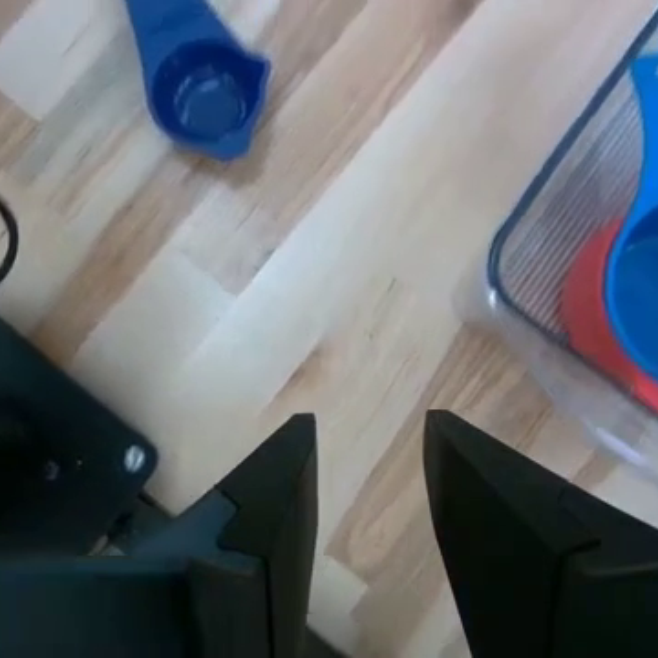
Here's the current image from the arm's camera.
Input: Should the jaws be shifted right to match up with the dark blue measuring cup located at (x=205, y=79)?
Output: nope
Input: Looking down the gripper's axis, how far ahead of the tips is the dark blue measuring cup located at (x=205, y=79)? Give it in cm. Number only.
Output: 21.1
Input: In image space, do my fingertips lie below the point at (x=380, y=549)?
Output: nope
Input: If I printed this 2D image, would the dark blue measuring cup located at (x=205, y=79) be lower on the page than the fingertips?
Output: nope
